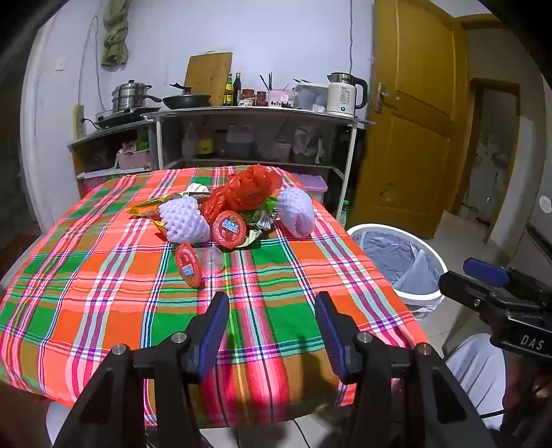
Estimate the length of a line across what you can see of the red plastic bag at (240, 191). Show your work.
True size ≈ 5.2 cm
Edge pixels: (232, 174), (249, 210)
Size in pixels = √((249 - 232)² + (210 - 174)²) = 40 px
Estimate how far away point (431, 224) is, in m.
1.328
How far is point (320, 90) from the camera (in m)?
0.965
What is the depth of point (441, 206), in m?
1.242
